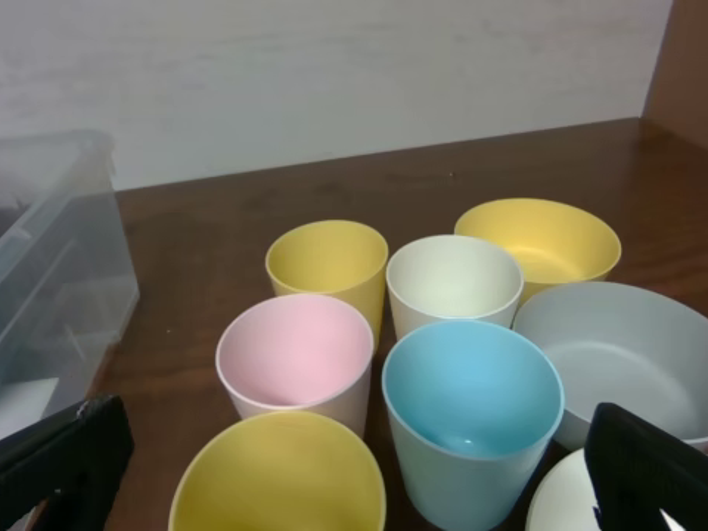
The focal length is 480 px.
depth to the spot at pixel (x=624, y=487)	80 mm
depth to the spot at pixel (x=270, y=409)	200 mm
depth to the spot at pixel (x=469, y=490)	196 mm
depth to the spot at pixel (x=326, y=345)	272 mm
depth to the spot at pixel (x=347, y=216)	500 mm
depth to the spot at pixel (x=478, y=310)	312 mm
